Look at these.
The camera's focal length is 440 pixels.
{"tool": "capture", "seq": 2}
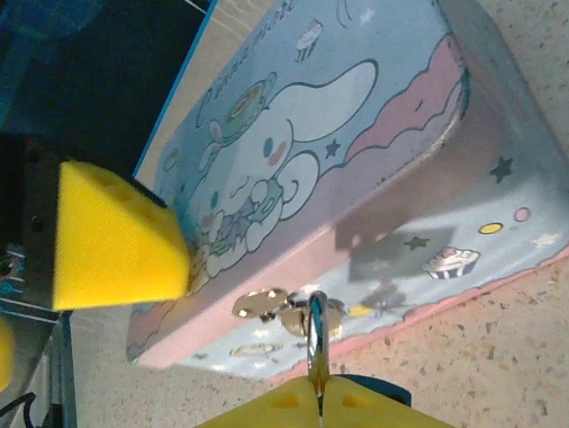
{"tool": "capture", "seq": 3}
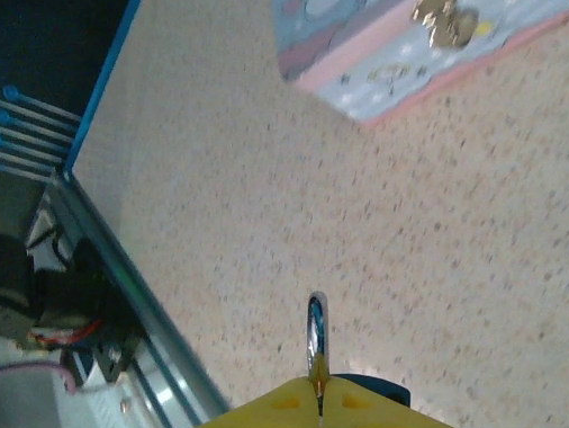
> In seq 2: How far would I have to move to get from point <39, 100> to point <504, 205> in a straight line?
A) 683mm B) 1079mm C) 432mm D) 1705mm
A
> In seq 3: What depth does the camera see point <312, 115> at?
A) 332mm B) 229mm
A
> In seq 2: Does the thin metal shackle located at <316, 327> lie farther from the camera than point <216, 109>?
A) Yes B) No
B
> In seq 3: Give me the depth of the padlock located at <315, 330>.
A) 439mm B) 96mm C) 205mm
B
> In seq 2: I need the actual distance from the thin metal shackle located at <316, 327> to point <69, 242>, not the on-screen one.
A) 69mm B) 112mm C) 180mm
B
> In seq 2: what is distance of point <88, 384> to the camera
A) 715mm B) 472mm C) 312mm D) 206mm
B
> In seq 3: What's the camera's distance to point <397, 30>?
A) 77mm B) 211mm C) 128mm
B
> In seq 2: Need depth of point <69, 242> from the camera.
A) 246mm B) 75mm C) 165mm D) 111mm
C
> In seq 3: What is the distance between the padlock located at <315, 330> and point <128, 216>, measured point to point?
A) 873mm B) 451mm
B
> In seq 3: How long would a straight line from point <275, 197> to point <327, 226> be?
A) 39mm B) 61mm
B
